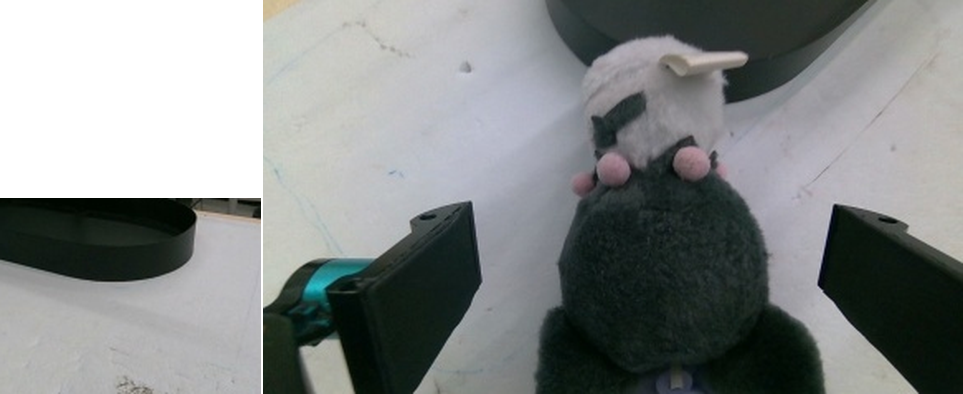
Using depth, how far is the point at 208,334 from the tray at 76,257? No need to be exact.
112 mm.
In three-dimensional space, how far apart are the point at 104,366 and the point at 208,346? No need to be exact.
62 mm.
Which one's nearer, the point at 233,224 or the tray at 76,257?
The tray at 76,257.
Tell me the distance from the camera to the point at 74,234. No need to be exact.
365 mm.
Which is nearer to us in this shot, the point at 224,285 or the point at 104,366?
The point at 104,366.
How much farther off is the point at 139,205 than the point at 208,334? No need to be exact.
170 mm.
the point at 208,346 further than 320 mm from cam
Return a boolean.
False
